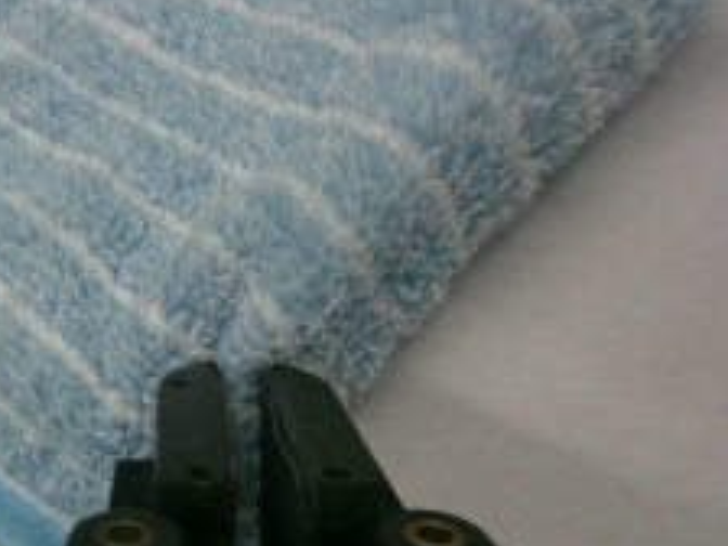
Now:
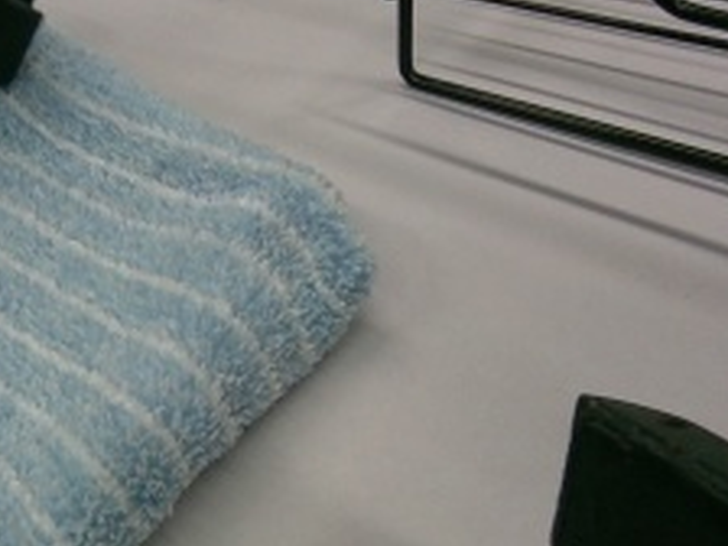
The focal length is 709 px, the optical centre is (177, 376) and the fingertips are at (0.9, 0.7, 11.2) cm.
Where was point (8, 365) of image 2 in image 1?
[195, 115]
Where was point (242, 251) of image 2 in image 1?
out of view
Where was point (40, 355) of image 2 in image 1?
[239, 98]
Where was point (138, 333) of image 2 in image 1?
[389, 44]
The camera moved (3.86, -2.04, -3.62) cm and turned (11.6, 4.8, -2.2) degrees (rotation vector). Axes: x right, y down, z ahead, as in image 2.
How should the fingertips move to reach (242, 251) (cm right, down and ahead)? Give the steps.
In image 1: out of view, so can't triangulate
Depth by eye ≈ 16.6 cm
Right of the camera = (x - centre x) × depth / focal length = (242 - 177) × 16.6 / 709 = 1.5 cm
Down from the camera = (y - centre y) × depth / focal length = (251 - 376) × 16.6 / 709 = -2.9 cm
From the fingertips = (right, down, depth) - fingertips = (1.5, -2.9, 16.6) - (0.9, 0.7, 11.2) = (0.6, -3.6, 5.4) cm
Between the fingers? no
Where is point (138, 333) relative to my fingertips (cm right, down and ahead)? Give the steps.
In image 1: (389, 44)
Lens distortion: small
With the camera's turn undone = (389, 44) rotated by (-11.6, -4.8, 2.2) degrees = (323, 217)
Disparity in x = 323 - 138 = 185 px
Pixels from centre = 323 - 177 = 146 px
Depth = (focal length × move right - pixels from centre × move ahead) / disparity = (709 × 3.86 - 146 × (-3.62)) / 185 = (2736.74 - (-528.52)) / 185 = 3265.26 / 185 = 17.7 cm
Right of the camera = (x - centre x) × depth / focal length = (138 - 177) × 17.7 / 709 = -1.0 cm
Down from the camera = (y - centre y) × depth / focal length = (333 - 376) × 17.7 / 709 = -1.1 cm
From the fingertips = (right, down, depth) - fingertips = (-1.0, -1.1, 17.7) - (0.9, 0.7, 11.2) = (-1.9, -1.8, 6.5) cm
Between the fingers? no
